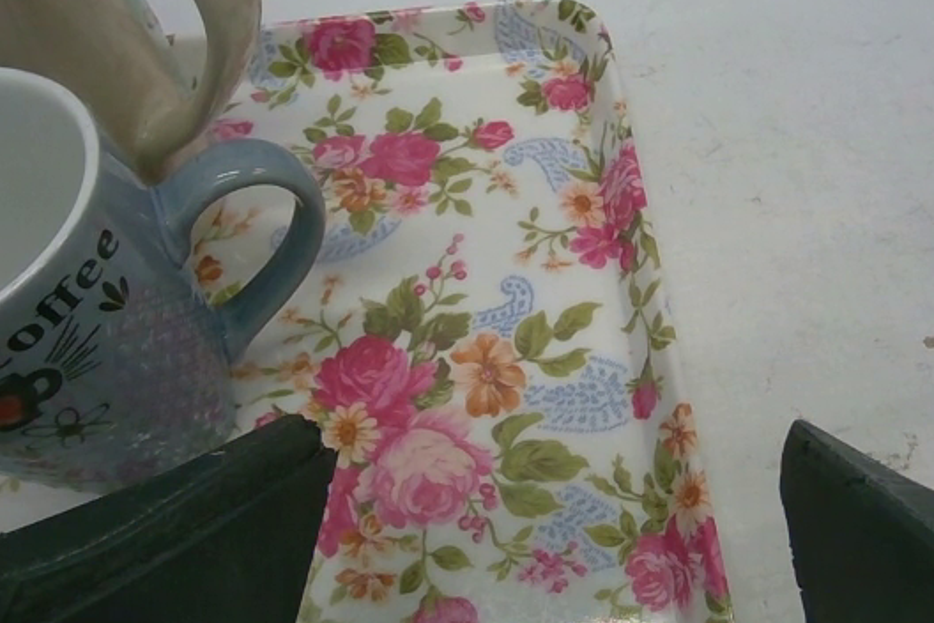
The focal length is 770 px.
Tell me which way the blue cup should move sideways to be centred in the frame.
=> Right.
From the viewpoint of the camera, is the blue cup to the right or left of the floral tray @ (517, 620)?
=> Left.
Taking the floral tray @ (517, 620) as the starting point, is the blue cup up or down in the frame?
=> Up.
